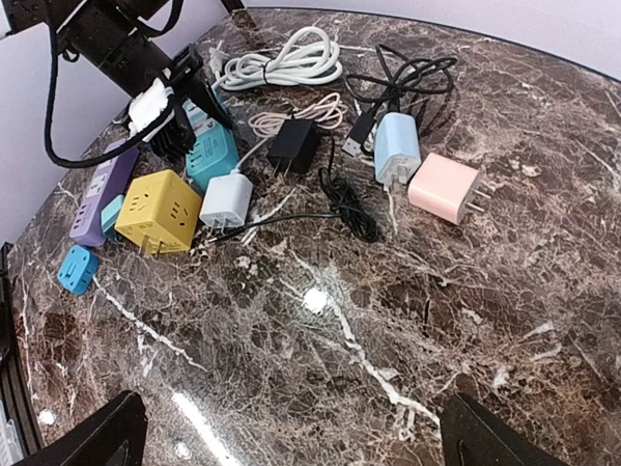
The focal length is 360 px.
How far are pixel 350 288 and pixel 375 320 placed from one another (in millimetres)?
32

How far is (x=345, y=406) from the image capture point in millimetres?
218

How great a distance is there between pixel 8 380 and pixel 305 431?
0.46 meters

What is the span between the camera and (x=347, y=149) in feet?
0.92

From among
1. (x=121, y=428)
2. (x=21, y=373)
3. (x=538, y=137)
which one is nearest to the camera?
(x=121, y=428)

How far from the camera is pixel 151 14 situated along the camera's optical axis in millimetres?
261

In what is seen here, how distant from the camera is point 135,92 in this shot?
29.9cm

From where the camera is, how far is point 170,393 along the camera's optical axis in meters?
0.27

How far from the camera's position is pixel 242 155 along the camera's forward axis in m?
0.38

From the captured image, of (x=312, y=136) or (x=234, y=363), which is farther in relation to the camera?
(x=312, y=136)

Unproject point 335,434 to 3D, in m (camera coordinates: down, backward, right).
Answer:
(0.133, -0.211, 0.018)

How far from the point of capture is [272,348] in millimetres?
258

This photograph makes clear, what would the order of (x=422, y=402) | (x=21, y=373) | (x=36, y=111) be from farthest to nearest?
(x=36, y=111) → (x=21, y=373) → (x=422, y=402)

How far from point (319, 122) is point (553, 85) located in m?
0.25

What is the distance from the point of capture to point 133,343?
0.31 metres

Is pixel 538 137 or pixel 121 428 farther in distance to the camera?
pixel 538 137

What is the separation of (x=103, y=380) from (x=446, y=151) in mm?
395

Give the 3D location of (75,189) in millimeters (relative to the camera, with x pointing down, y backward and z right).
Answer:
(-76, -513, -401)

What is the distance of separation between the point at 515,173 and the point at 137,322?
1.220 feet

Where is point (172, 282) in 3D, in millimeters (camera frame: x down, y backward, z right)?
(48, -325, -133)

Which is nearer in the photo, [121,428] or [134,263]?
[121,428]

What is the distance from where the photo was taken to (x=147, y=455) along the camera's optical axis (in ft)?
0.79

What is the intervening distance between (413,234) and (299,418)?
15.9cm
